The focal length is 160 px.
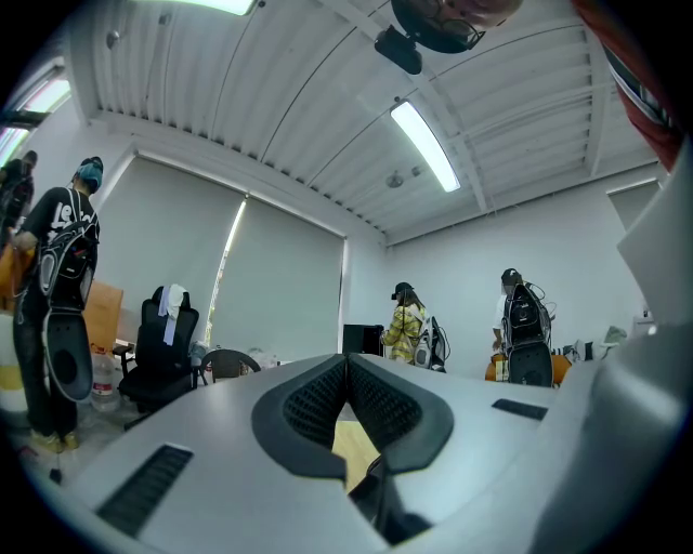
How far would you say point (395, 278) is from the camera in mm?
3658

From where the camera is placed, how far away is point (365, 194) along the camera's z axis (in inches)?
95.57

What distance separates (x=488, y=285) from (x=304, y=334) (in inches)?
123.11

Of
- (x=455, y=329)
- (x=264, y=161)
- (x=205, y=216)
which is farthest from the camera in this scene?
(x=455, y=329)

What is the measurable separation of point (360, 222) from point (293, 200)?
1.308 meters

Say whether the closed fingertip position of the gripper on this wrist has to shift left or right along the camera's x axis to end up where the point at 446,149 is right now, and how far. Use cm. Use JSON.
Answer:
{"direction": "right", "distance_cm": 117.0}

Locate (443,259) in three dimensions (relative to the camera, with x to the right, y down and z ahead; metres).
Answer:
(1.891, -0.347, 2.958)

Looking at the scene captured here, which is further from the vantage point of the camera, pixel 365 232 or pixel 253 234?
pixel 365 232

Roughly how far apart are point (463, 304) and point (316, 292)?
100.41 inches

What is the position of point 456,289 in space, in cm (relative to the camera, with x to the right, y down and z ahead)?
(197.4, 23.3, 265.3)

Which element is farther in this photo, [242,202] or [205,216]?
[242,202]

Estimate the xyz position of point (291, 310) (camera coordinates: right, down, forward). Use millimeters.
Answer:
(-829, 498, 2344)

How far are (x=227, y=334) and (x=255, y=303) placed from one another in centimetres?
53.8

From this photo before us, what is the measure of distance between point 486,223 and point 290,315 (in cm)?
358.2

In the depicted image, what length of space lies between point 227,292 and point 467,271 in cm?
378.4

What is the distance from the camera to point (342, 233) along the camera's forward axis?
295.9 cm

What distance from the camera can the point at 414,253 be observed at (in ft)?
11.336

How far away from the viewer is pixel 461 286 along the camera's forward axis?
2594 mm

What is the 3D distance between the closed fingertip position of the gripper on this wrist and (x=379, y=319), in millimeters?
3321

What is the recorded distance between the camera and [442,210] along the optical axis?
2.473 metres

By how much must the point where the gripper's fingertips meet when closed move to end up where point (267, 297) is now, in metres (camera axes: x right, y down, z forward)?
(-1.121, 0.233, 2.045)

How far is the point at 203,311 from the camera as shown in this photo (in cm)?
158.0

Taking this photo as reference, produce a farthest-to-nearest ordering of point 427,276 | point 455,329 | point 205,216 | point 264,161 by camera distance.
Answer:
1. point 427,276
2. point 455,329
3. point 264,161
4. point 205,216

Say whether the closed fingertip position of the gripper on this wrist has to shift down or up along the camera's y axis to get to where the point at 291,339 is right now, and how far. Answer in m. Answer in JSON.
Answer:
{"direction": "down", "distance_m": 0.868}

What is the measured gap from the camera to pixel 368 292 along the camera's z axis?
3.194m

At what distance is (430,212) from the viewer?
257.6 cm

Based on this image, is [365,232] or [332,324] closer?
[332,324]
